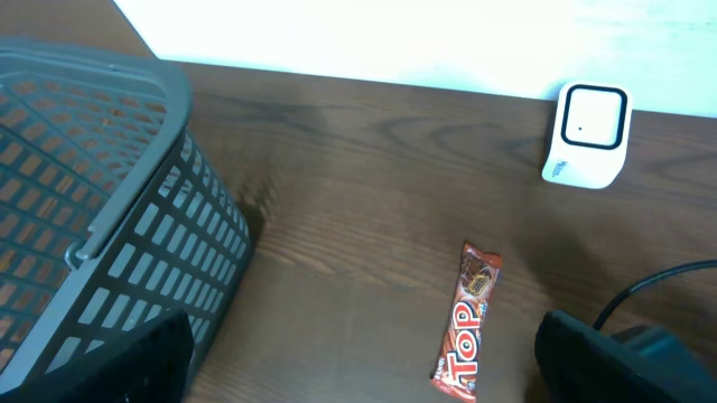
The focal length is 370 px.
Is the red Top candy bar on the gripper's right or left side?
Right
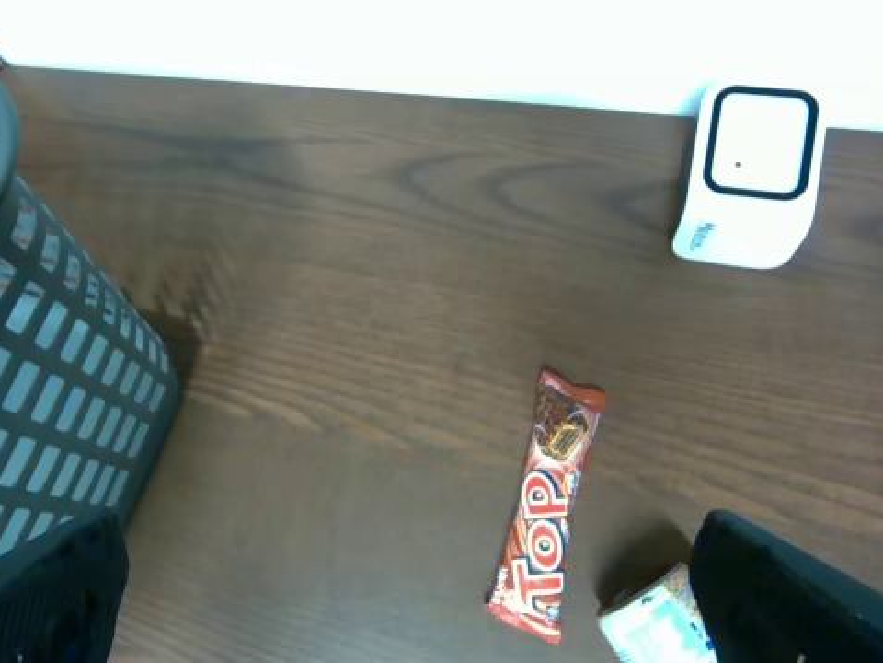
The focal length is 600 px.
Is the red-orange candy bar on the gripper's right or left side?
Right
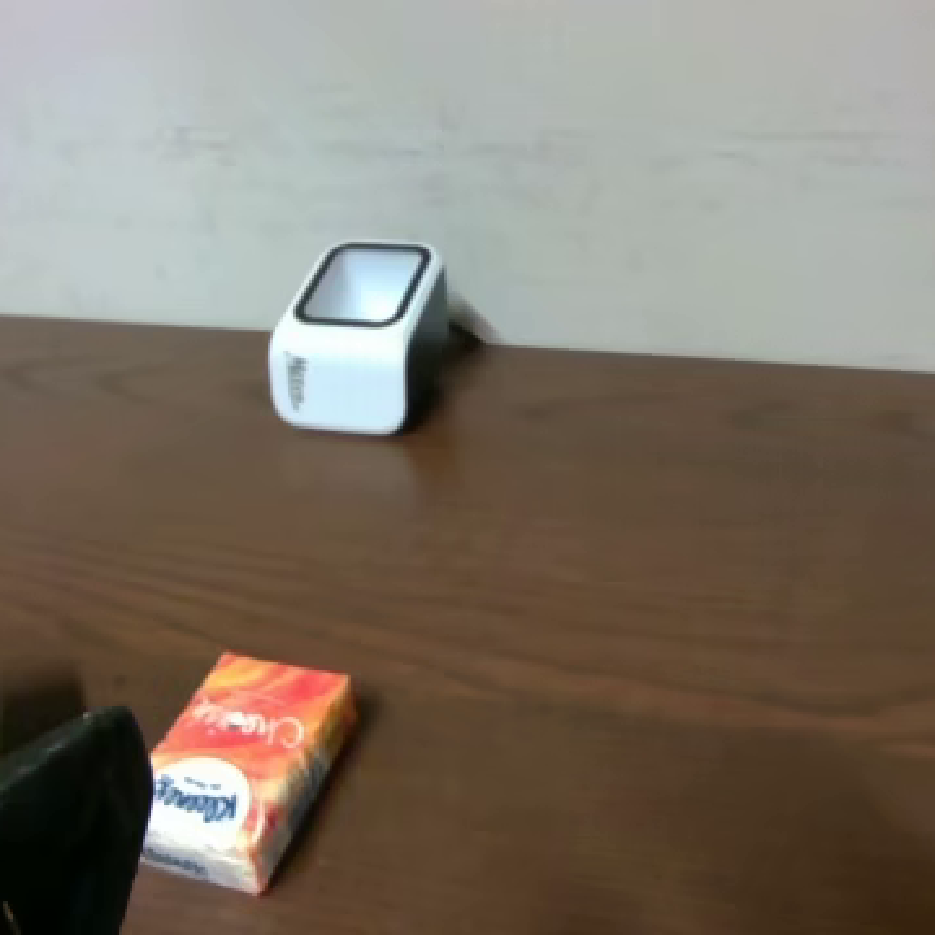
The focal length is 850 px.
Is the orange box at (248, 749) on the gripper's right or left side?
Left
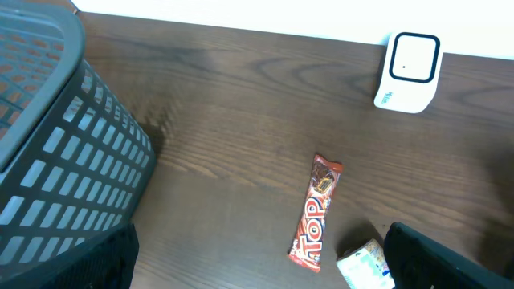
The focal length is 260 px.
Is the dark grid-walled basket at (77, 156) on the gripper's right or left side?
Left
